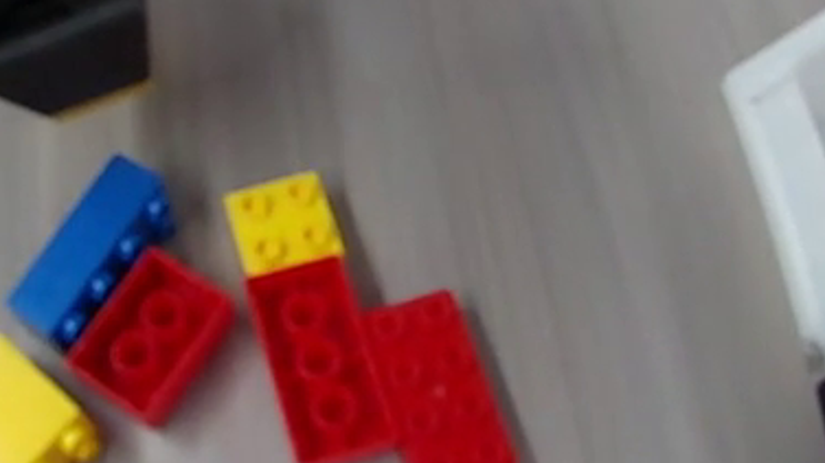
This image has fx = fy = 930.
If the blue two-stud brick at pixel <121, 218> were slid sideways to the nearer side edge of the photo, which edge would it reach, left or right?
left
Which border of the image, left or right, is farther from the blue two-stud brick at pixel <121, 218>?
right
